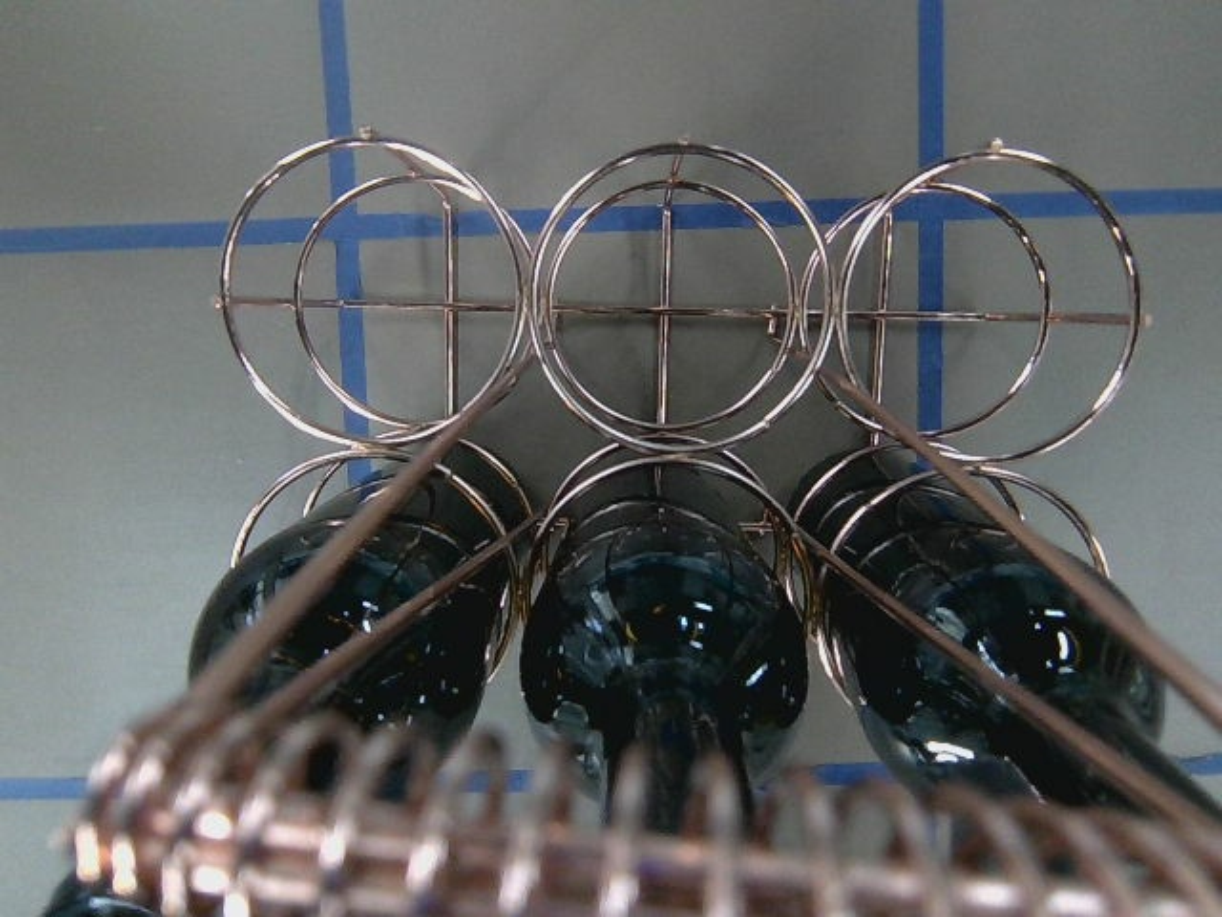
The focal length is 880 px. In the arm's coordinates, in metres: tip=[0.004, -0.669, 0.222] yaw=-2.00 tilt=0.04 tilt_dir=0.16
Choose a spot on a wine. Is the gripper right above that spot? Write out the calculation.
Wine: at (663, 640)
Where the gripper would land: (682, 784)
Gap right in the image ~ -0.003 m
Gap up in the image ~ 0.018 m
Image right, in the arm's axes = (cos(yaw), sin(yaw)) = (cos(-2.00), sin(-2.00)) = (-0.416, -0.909)
Image up, in the arm's axes = (-sin(yaw), cos(yaw)) = (0.909, -0.416)
Move = gap right * image right + gap up * image up = -0.003 * (-0.416, -0.909) + 0.018 * (0.909, -0.416) = (0.018, -0.005) m
Goal = tip + move = (0.004, -0.669) + (0.018, -0.005) = (0.022, -0.674) m
Distance to move = sqrt(0.018**2 + (-0.005)**2) = 0.019 m
Lined up (within 0.02 m)? 0.019 < 0.02, so yes
